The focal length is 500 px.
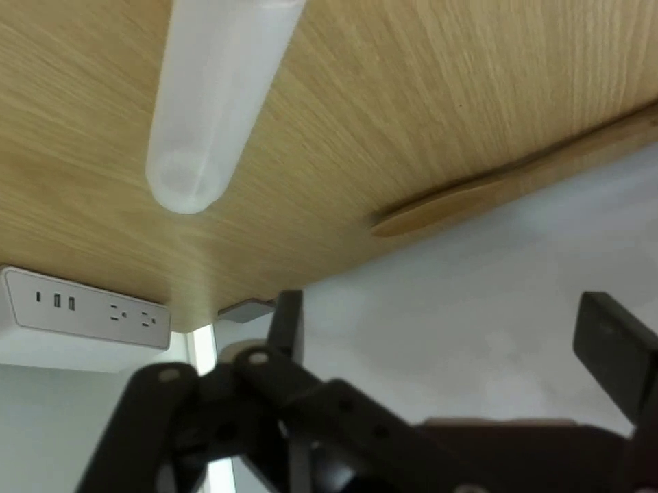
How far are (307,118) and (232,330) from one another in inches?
16.78

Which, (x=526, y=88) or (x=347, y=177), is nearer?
(x=526, y=88)

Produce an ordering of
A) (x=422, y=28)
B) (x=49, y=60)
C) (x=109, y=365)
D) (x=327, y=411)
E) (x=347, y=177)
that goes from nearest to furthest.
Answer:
1. (x=327, y=411)
2. (x=49, y=60)
3. (x=422, y=28)
4. (x=347, y=177)
5. (x=109, y=365)

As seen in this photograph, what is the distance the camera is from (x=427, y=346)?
571 mm

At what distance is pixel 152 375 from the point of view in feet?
0.349

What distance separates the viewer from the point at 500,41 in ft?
1.003

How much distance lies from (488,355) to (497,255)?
0.366 ft

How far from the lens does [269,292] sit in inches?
23.87

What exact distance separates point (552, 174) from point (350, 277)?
0.255m

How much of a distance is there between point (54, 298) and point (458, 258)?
0.403 metres

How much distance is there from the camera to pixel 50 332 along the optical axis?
430 mm

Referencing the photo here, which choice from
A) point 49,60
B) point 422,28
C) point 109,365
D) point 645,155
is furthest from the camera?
point 109,365

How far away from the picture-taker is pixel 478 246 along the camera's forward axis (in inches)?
22.01

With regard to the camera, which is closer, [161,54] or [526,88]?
[161,54]

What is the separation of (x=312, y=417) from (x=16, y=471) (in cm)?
52.4

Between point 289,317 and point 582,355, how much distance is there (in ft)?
0.303

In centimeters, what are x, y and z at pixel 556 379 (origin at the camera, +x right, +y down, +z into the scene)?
(23.8, 14.0, 51.6)

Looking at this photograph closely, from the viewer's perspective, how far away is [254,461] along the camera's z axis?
0.375ft

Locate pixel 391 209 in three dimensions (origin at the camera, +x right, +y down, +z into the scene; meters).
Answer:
(0.060, -0.036, 0.479)

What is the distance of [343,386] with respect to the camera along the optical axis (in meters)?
0.097

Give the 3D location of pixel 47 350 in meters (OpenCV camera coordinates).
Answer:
(-0.249, 0.093, 0.456)

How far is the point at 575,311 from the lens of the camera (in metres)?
0.516
